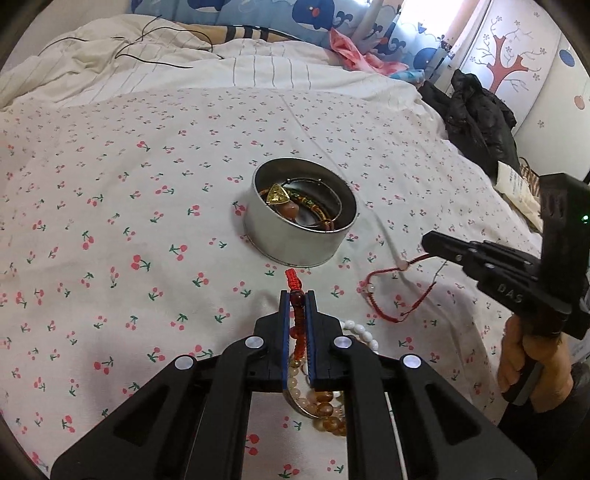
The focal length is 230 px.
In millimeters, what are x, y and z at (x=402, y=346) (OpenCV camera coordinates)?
(98, 95, 172)

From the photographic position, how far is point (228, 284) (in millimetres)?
167

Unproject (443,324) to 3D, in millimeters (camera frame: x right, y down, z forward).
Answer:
(149, 84, 180)

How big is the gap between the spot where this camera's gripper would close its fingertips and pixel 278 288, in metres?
0.051

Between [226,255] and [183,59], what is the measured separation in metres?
0.672

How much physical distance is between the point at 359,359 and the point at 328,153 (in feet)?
1.010

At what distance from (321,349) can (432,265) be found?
0.245 m

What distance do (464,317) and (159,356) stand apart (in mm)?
294

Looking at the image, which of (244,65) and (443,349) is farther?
(244,65)

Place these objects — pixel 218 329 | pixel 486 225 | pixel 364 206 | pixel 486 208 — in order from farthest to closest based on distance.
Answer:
pixel 486 208, pixel 486 225, pixel 364 206, pixel 218 329

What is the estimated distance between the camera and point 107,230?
154mm

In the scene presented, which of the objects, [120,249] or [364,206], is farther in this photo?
[364,206]

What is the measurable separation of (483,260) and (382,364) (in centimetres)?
12.3

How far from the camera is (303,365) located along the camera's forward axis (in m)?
0.149

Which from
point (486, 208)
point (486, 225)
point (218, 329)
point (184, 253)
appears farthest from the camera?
point (486, 208)

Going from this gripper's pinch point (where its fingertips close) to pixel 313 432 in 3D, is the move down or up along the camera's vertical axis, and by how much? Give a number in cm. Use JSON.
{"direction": "down", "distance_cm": 9.4}

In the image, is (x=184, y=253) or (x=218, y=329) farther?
(x=184, y=253)

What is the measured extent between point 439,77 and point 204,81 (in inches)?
61.32

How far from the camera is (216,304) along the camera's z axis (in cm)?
15.7

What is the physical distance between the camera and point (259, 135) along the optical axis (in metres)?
0.314

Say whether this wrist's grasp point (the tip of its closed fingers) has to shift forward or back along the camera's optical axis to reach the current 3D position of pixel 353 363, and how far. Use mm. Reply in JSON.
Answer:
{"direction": "back", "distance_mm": 65}

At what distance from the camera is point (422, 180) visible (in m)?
0.362

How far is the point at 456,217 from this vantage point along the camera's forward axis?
13.29 inches

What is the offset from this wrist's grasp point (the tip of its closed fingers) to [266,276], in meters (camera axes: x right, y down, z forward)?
(-0.021, -0.006, 0.052)

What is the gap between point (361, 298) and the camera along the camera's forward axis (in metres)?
0.199

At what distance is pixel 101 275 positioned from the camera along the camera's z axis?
136mm

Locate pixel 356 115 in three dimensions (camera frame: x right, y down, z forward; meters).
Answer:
(0.149, -0.295, 0.463)
